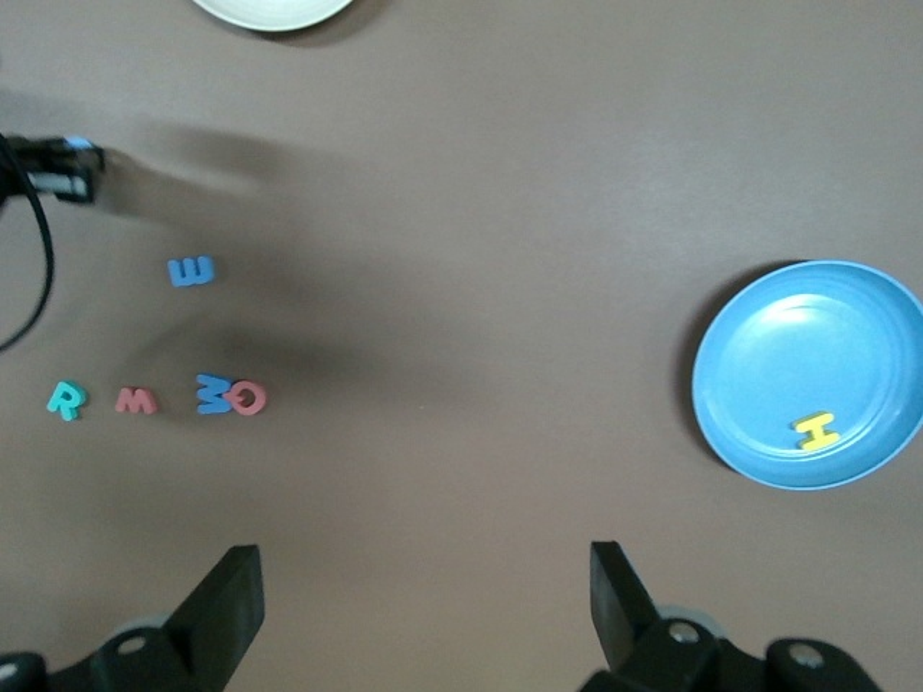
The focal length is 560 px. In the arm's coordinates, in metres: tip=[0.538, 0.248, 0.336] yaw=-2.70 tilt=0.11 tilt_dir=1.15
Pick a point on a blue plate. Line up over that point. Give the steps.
Blue plate: pixel (809, 371)
Going straight down, the gripper lands at: (481, 343)
Gap right in the image: about 0.283 m
Gap up in the image: about -0.024 m
Image right, in the arm's axes = (cos(yaw), sin(yaw)) = (cos(-2.70), sin(-2.70)) = (-0.904, -0.427)
Image up, in the arm's axes = (-sin(yaw), cos(yaw)) = (0.427, -0.904)
Move = gap right * image right + gap up * image up = 0.283 * (-0.904, -0.427) + (-0.024) * (0.427, -0.904) = (-0.266, -0.099) m
New position = tip + move = (0.538, 0.248) + (-0.266, -0.099) = (0.272, 0.149) m
Distance to move = sqrt((-0.266)^2 + (-0.099)^2) = 0.284 m
Lined up before moving (within 0.02 m)? 0.284 >= 0.02, so no
